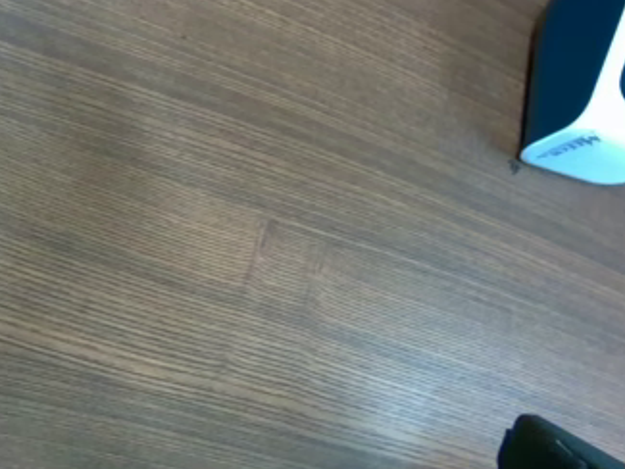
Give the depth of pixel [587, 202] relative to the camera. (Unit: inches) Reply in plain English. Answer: Around 17.4 in.
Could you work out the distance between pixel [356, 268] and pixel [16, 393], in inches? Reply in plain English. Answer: Somewhere around 7.5 in.
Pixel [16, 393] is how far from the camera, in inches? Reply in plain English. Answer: That's 10.5 in.
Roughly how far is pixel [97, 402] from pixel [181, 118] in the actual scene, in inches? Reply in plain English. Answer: They're about 5.8 in apart.
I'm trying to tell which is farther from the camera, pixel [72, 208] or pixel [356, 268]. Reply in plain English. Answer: Pixel [356, 268], it's more distant.
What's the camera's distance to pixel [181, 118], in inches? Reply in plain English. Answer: Looks like 12.5 in.
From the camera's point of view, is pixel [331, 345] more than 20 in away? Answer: No.
